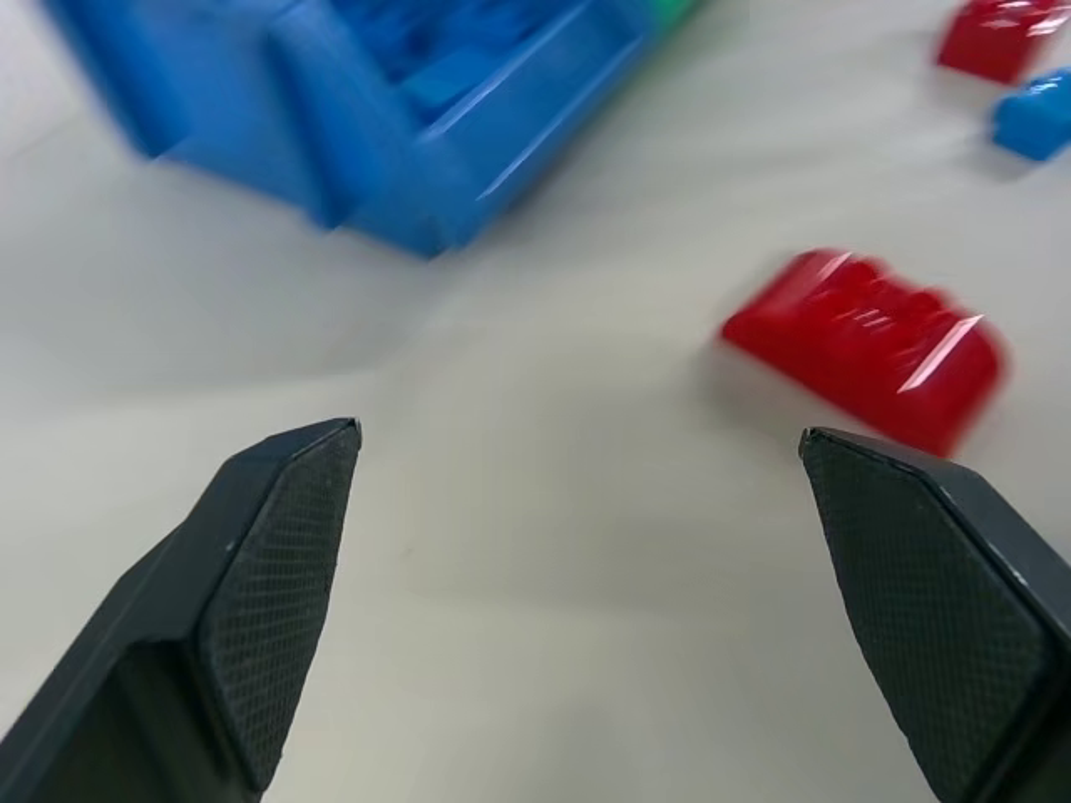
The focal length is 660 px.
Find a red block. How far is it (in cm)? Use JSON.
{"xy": [882, 347], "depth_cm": 15.3}
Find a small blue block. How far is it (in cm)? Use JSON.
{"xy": [1031, 117], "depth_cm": 20.6}
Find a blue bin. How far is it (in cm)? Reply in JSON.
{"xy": [399, 117], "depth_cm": 17.0}
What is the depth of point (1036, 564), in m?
0.06
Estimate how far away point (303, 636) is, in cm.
7.6
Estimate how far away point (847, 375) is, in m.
0.15
